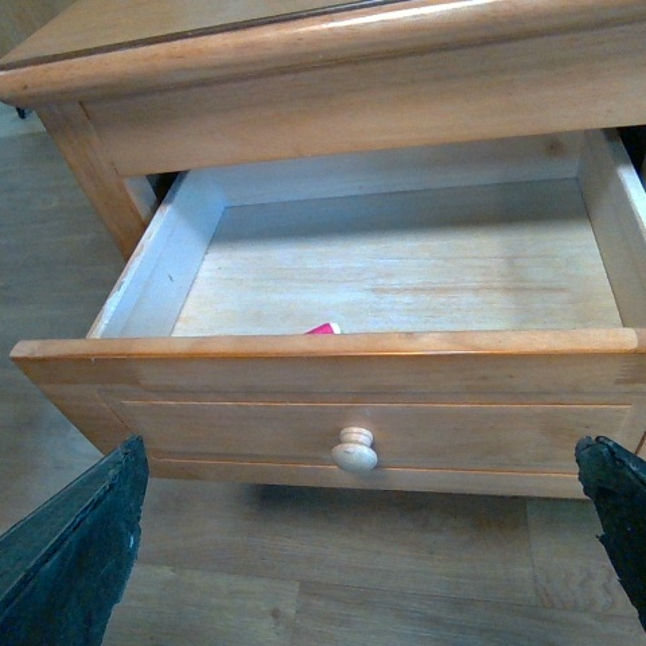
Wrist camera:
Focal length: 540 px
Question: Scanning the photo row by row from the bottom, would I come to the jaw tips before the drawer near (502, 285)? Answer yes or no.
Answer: Yes.

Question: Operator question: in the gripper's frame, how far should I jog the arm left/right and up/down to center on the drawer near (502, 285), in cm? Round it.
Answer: Right: 13 cm / down: 10 cm.

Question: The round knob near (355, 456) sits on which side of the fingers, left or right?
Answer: Right.

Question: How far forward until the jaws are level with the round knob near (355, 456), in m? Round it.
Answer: 0.14 m.

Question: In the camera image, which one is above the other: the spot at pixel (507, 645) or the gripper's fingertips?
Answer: The gripper's fingertips.

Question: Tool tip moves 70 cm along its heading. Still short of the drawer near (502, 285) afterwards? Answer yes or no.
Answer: No.

